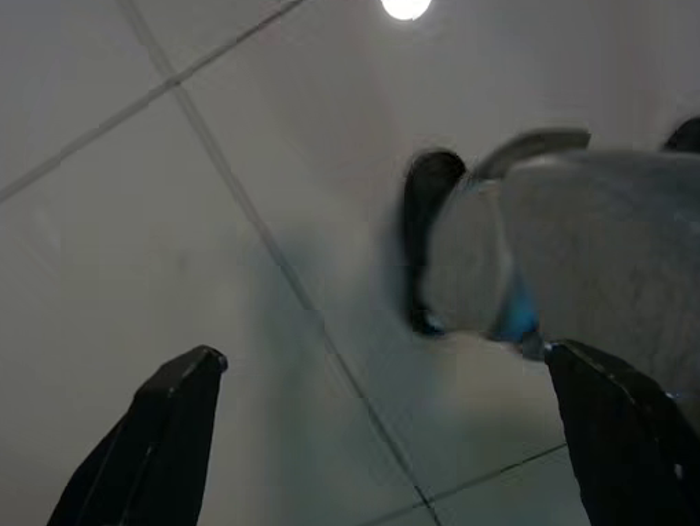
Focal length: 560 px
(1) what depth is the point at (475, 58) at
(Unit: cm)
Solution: 56.0
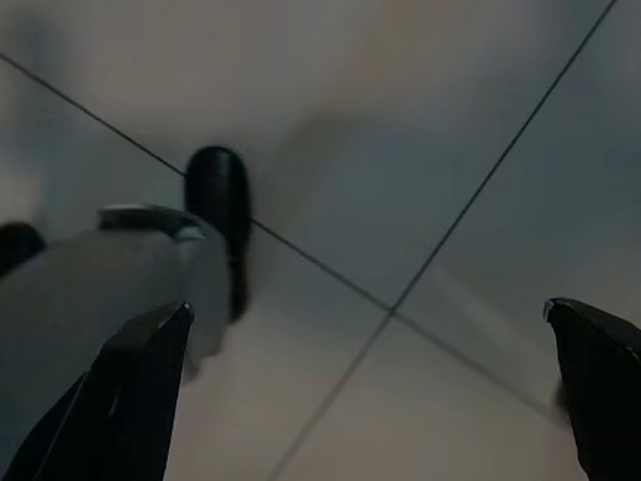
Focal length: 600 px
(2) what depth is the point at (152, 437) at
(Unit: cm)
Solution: 8.0
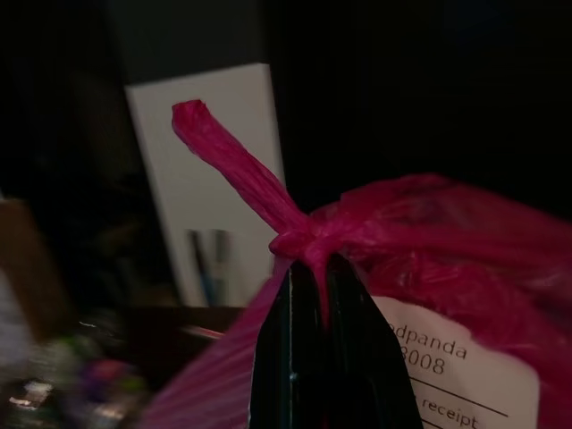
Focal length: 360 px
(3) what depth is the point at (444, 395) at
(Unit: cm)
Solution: 9.8
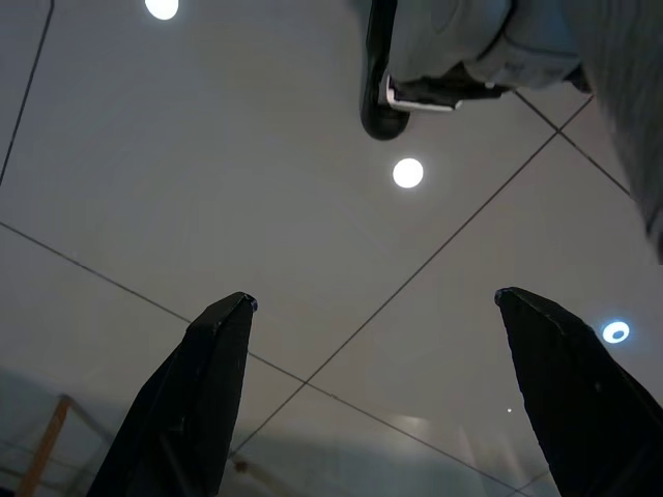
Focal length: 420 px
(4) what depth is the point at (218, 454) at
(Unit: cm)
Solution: 8.0
